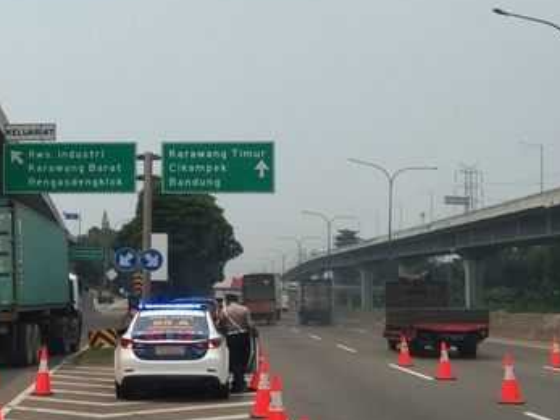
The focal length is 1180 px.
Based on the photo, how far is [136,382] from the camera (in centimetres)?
1771

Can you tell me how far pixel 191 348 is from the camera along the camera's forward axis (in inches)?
696

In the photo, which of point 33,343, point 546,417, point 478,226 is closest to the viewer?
point 546,417

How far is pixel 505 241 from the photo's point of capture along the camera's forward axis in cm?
7220

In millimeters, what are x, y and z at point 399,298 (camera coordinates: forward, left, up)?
(42056, -4117, -3053)

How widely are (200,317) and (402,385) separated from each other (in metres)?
5.10

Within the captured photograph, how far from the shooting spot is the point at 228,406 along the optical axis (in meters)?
17.1

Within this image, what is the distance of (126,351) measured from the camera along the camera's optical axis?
1787 centimetres

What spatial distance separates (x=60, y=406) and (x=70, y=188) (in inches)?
753

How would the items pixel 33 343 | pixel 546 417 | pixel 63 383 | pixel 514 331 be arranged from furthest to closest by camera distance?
pixel 514 331, pixel 33 343, pixel 63 383, pixel 546 417

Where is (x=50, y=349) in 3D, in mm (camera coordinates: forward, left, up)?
(31142, 6074, -3719)

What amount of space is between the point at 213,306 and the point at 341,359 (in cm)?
605

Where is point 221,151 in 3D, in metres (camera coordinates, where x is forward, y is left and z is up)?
(36.70, 1.80, 1.82)

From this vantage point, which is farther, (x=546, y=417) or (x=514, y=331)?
(x=514, y=331)

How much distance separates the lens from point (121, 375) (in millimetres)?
17699

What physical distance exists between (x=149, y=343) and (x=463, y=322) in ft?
49.8

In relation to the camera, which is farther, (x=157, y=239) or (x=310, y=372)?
(x=157, y=239)

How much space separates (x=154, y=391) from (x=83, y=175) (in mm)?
17219

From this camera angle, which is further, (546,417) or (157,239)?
(157,239)

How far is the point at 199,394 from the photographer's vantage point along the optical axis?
19.2 m

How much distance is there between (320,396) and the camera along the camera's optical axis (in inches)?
756

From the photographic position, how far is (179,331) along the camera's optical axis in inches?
703

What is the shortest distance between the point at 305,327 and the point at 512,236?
1438 centimetres
